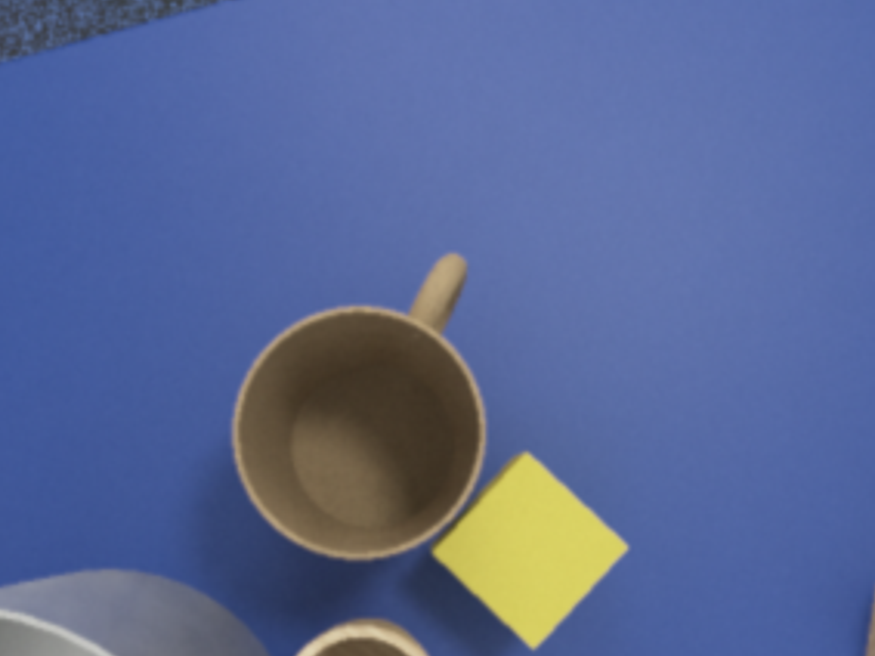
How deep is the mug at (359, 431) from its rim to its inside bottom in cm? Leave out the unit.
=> 9.3
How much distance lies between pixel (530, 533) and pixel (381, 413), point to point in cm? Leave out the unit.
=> 8.1
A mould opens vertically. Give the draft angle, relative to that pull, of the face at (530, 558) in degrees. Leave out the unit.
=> 90
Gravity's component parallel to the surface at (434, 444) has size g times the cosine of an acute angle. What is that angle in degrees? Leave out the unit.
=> 89
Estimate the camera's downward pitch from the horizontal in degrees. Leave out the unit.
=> 81
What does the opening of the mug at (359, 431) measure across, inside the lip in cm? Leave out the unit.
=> 7.2
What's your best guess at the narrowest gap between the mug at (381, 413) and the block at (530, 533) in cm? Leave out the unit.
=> 0.7
